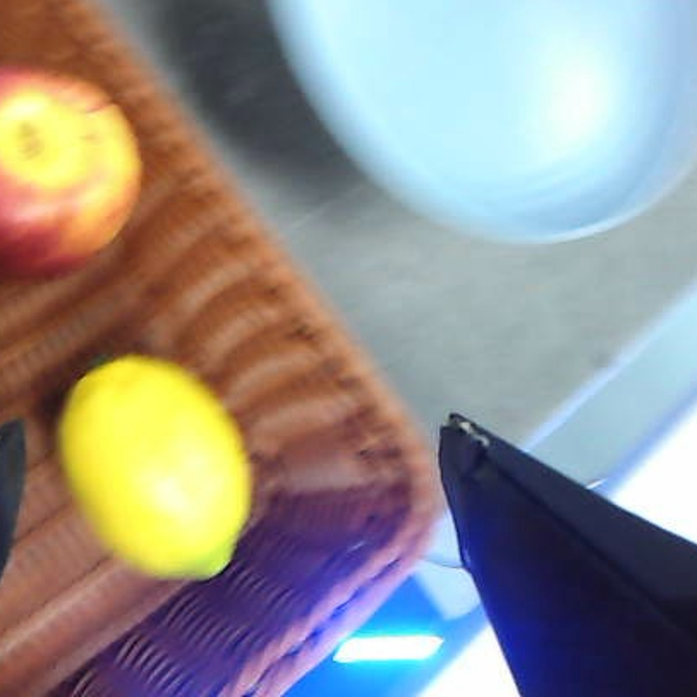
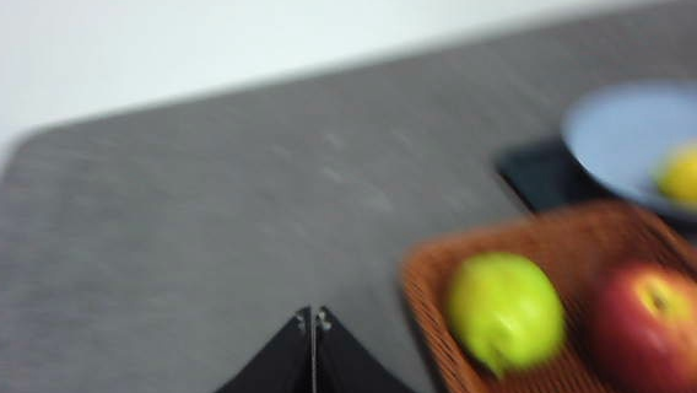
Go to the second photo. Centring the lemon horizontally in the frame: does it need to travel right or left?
left

